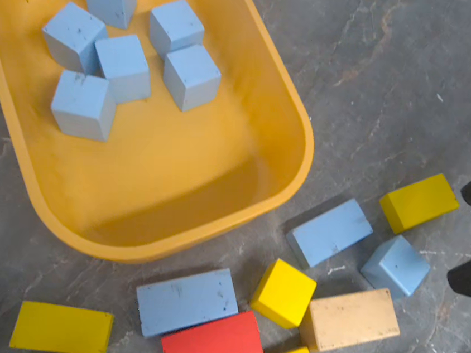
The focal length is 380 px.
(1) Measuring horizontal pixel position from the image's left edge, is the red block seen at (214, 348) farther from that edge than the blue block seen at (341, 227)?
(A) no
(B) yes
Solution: A
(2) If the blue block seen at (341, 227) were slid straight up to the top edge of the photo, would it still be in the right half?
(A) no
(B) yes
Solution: B
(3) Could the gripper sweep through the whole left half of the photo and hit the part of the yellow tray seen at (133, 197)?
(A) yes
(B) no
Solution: A
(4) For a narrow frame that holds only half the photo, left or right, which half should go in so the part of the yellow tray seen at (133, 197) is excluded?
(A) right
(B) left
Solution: A
